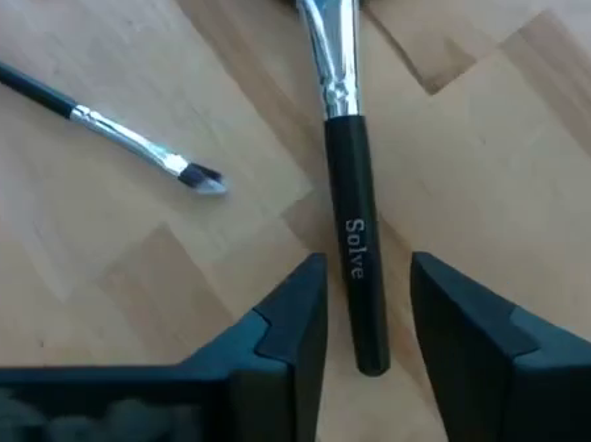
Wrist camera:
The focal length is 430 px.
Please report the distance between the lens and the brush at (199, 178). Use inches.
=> 4.9 inches.
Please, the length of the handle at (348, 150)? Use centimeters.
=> 6.8 centimeters.
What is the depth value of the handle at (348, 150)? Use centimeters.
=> 11.2 centimeters.
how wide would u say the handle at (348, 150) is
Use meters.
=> 0.010 meters.
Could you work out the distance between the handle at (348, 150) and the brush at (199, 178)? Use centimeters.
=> 4.5 centimeters.
